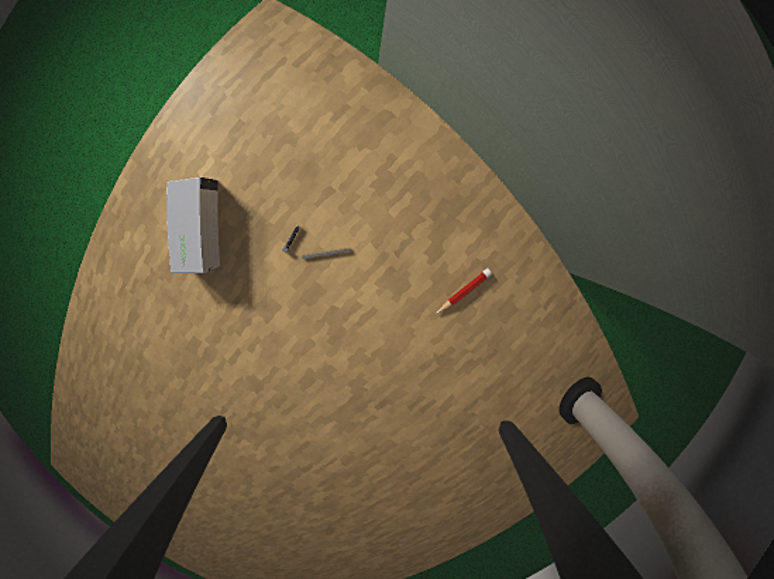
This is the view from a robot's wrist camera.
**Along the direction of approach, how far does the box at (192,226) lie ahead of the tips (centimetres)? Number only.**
22.8

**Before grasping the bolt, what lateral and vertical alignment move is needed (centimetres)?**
left: 8.6; up: 3.7

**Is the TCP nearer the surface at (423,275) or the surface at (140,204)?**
surface at (423,275)

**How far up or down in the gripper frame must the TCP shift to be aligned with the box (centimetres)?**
up: 6.1

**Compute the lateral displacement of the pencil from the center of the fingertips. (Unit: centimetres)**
right: 12.5

